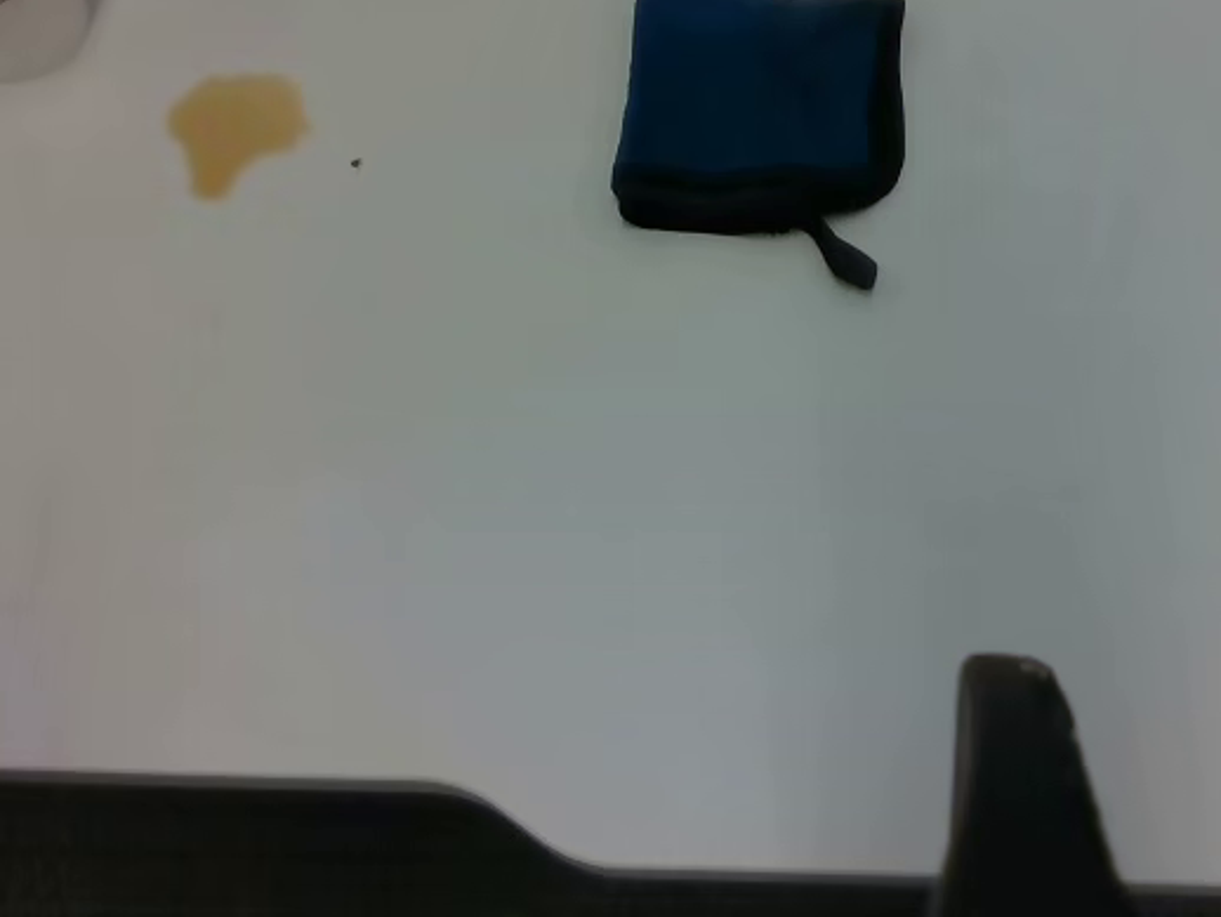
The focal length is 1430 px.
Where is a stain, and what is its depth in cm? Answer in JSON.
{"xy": [232, 133], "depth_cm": 58.2}
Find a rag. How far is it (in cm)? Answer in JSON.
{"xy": [755, 133], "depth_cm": 55.9}
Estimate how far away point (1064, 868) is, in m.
0.09
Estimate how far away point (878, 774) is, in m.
0.45
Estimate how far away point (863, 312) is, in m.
0.54
